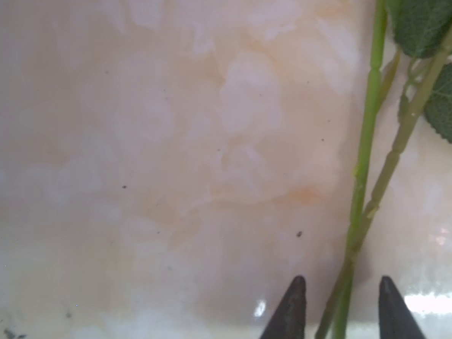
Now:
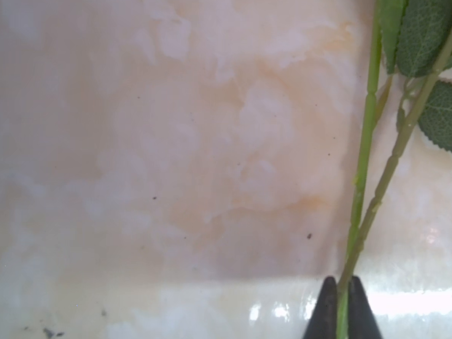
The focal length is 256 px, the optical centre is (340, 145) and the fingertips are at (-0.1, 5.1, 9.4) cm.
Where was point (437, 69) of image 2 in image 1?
[448, 45]
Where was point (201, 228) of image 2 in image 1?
[176, 222]
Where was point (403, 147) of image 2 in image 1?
[405, 141]
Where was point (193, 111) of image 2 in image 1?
[167, 88]
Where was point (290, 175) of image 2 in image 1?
[277, 163]
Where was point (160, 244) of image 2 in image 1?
[131, 239]
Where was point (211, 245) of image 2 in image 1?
[188, 242]
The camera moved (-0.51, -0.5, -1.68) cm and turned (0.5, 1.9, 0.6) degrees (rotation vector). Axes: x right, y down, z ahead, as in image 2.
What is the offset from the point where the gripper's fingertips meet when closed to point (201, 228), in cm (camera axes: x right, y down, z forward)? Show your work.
Same point in image 1: (176, 222)
Lens distortion: small
Corrected for the turn = (176, 222) rotated by (-0.5, -1.9, -0.6) degrees = (164, 228)
Parallax in x = 164 − 201 = -37 px
Pixels from centre = 164 − 340 = -176 px
Depth = (focal length × move right − pixels from centre × move ahead) ÷ parallax = (256 × (-0.51) − (-176) × (-1.68)) ÷ (-37) = (-130.56 − 295.68) ÷ (-37) = -426.24 ÷ (-37) = 11.5 cm
Right of the camera ≈ -6.3 cm
Down from the camera ≈ 3.5 cm
Offset = (right, down, depth) − fingertips = (-6.3, 3.5, 11.5) − (-0.1, 5.1, 9.4) = (-6.2, -1.6, 2.1) cm
Is that point where the fingertips would close? no
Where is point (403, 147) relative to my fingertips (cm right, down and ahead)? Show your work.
Same point in image 1: (405, 141)
Lens distortion: small
Corrected for the turn = (405, 141) rotated by (-0.5, -1.9, -0.6) degrees = (396, 143)
Parallax in x = 396 − 403 = -7 px, too small to triangulate
Depth by eye ≈ 11.5 cm
Right of the camera = (x − centre x) × depth ÷ focal length = (403 − 340) × 11.5 ÷ 256 = 2.8 cm
Down from the camera = (y − centre y) × depth ÷ focal length = (147 − 145) × 11.5 ÷ 256 = 0.1 cm
Offset = (right, down, depth) − fingertips = (2.8, 0.1, 11.5) − (-0.1, 5.1, 9.4) = (2.9, -5.0, 2.1) cm
Is that point where the fingertips would close? no
